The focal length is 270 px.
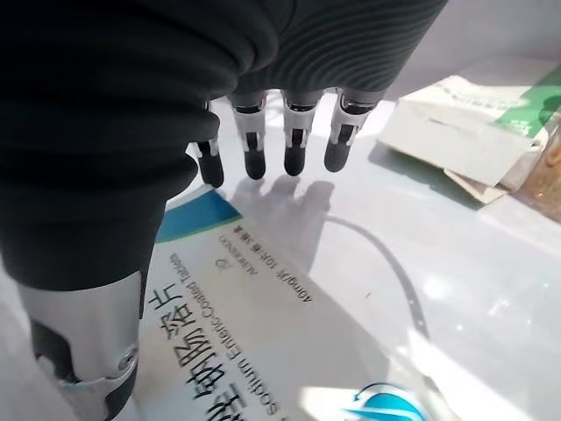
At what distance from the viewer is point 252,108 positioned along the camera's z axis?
0.095m

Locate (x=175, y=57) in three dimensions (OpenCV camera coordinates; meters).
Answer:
(-0.014, -0.022, 0.037)

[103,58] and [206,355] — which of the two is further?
[206,355]

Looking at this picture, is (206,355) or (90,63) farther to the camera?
(206,355)

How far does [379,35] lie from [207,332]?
0.276 feet

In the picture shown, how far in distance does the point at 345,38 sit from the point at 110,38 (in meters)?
0.045

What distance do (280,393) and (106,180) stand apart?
0.061 meters

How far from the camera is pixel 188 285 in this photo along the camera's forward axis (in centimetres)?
8.6

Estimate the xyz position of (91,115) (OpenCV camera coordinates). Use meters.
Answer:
(-0.024, -0.013, 0.035)

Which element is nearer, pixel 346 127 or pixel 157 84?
pixel 157 84

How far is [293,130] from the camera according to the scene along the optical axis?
10.4cm

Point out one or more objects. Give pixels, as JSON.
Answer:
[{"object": "flat white medicine box", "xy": [262, 325]}]

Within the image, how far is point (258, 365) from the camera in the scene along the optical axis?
0.071m

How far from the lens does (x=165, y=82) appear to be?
0.126 feet

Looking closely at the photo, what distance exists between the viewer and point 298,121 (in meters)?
0.100

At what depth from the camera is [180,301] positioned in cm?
8.3

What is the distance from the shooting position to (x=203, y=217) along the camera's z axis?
10.0cm
